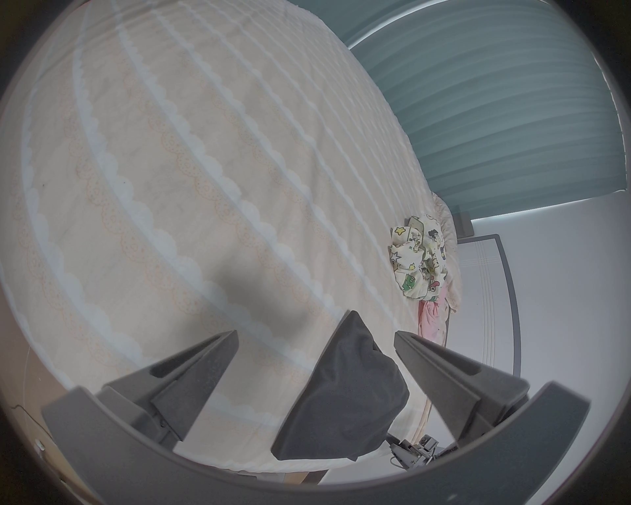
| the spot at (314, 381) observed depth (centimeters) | 17.3 |
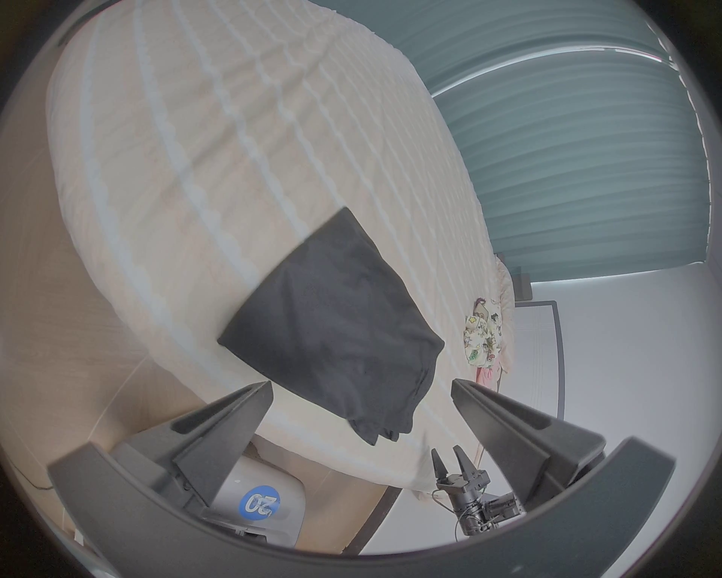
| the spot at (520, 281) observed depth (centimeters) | 151.2 |
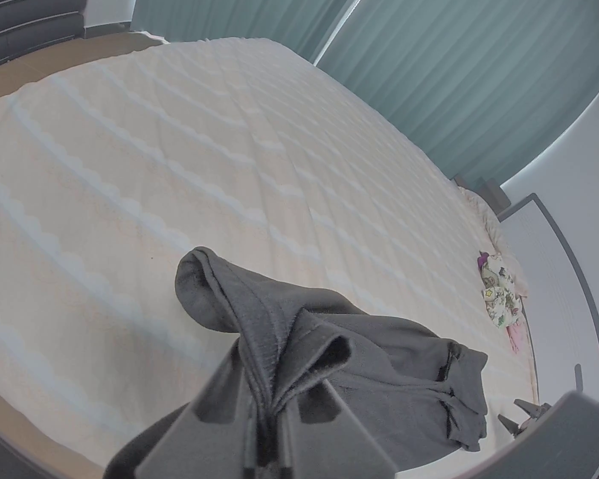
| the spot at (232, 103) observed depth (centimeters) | 34.1 |
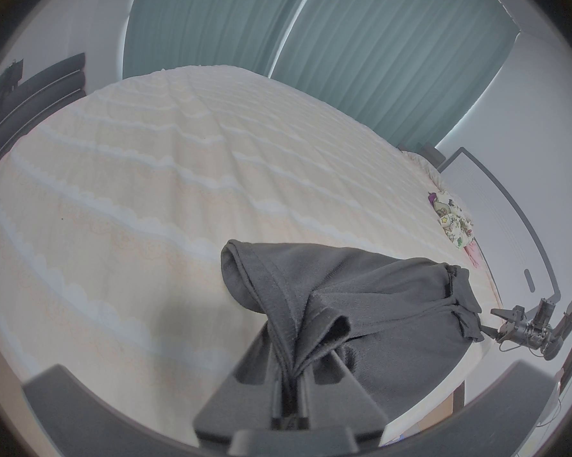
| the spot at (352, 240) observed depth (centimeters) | 20.5 |
